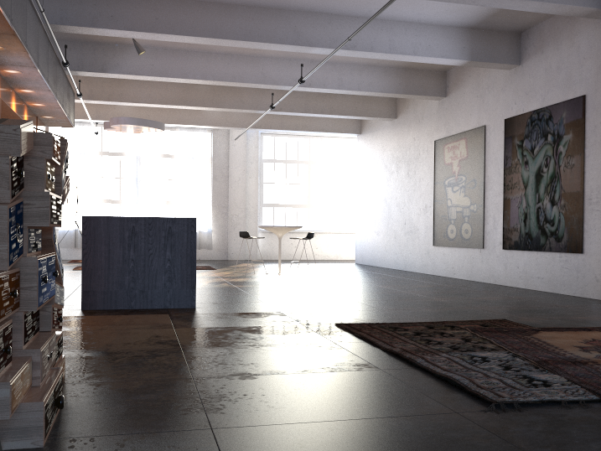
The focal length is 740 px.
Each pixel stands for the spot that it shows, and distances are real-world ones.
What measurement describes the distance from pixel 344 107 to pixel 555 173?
23.8 ft

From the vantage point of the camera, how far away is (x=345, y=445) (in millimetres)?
2824

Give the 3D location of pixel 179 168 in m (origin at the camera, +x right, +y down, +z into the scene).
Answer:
(-3.41, -1.63, 21.55)

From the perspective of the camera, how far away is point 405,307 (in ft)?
26.8

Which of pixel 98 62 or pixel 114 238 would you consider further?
pixel 98 62

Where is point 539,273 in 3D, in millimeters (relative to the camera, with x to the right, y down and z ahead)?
(3524, 710, 10693)

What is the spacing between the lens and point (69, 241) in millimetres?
20736

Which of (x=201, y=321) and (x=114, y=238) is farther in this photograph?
(x=114, y=238)

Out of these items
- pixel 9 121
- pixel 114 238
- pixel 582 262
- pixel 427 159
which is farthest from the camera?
pixel 427 159

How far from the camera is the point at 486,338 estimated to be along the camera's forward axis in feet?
17.9

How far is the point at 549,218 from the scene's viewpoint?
1044cm

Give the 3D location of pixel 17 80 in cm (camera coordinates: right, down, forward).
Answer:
(-361, -184, 991)

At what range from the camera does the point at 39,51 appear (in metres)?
9.27

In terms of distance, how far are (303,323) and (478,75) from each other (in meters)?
7.73

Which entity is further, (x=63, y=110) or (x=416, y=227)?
(x=416, y=227)

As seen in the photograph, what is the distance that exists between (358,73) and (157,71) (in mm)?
3616

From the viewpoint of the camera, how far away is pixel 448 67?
13.9m

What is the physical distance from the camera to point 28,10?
8.29 metres

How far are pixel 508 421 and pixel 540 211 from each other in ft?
26.4

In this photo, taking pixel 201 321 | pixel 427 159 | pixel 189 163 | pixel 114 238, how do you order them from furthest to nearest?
pixel 189 163 → pixel 427 159 → pixel 114 238 → pixel 201 321

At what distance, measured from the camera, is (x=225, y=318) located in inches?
276

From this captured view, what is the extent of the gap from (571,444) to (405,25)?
9.05m

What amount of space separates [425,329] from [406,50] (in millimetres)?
6015
